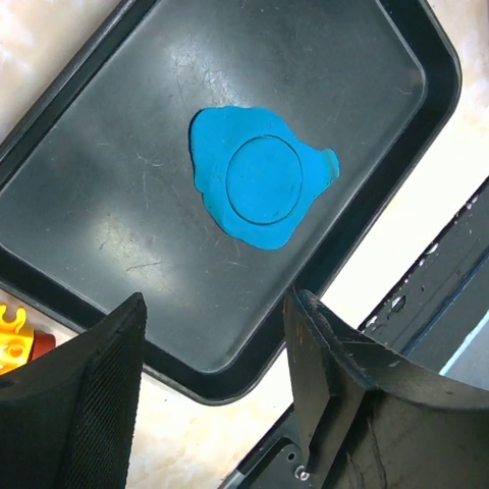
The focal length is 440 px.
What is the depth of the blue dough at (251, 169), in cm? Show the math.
Physical size ≈ 9.0 cm
Opposite edges: (217, 223), (282, 121)
Size in pixels = √((282 - 217)² + (223 - 121)²) = 121 px
Depth = focal length × physical size / size in pixels = 440 × 9.0 / 121 = 32.7 cm
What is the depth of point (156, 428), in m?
0.339
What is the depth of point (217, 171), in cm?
31.1
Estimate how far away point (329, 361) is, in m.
0.094
